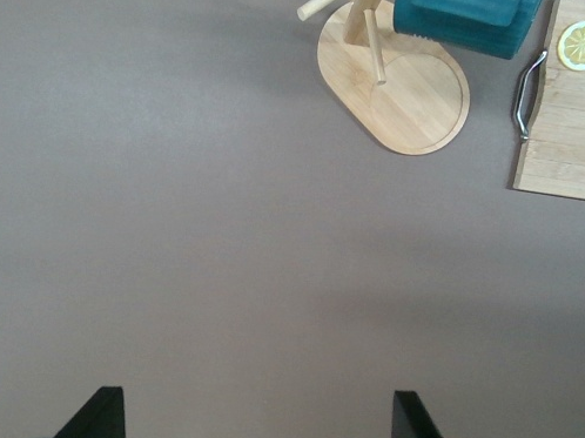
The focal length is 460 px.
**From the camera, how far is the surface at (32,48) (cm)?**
~59.1 cm.

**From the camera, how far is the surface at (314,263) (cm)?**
~62.4 cm.

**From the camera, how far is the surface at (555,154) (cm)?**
~59.5 cm.

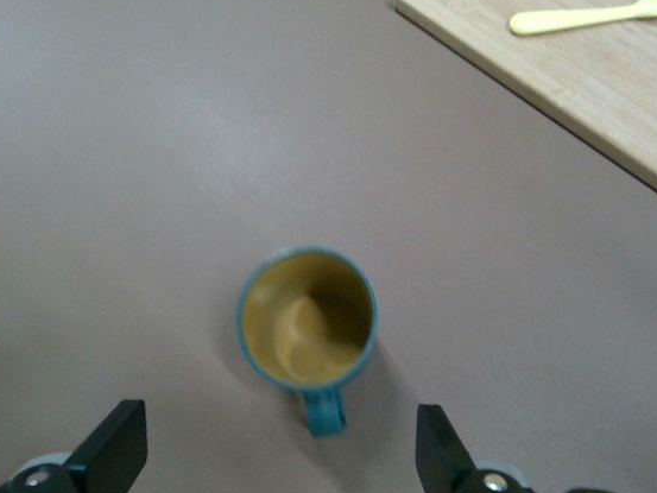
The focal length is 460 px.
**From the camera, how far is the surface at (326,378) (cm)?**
~34.0 cm.

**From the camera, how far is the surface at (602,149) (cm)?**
~38.0 cm.

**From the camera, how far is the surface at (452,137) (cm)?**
~40.0 cm.

